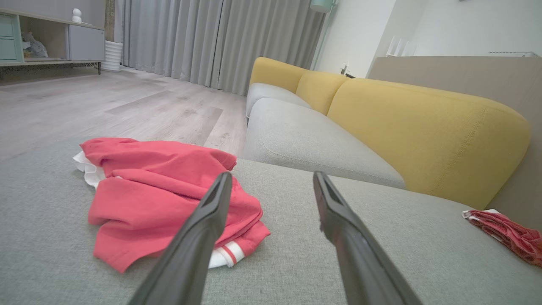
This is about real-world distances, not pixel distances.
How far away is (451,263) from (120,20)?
4134 mm

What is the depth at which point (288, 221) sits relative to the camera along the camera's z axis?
0.897 feet

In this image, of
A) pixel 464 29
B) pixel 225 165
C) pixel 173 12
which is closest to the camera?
pixel 225 165

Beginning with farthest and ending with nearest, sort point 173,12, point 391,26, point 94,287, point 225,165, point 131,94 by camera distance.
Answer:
1. point 173,12
2. point 131,94
3. point 391,26
4. point 225,165
5. point 94,287

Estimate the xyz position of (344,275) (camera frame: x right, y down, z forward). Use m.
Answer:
(0.025, 0.038, 0.069)

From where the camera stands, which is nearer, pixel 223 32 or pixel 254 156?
pixel 254 156

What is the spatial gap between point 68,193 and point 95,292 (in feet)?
0.469

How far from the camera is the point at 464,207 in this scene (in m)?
0.550

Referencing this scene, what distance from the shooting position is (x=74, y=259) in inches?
6.58

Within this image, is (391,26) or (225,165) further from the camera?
(391,26)

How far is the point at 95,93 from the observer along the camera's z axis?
1.656 meters

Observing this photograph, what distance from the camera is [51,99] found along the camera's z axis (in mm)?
1329

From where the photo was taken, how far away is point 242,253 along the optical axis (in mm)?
201

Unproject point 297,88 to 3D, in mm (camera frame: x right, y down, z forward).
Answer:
(343, -956, 2690)

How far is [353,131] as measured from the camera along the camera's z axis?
4.126 feet

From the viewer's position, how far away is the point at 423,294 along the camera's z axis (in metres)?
0.222

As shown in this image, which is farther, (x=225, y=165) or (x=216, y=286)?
(x=225, y=165)

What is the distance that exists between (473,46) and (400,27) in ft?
2.018

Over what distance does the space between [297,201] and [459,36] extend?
1.773m

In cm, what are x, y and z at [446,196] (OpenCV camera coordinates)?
(61.4, 12.0, 71.0)

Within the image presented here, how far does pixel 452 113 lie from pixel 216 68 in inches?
130.32

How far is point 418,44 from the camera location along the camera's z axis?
162.2 centimetres

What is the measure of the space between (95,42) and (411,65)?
2.867m
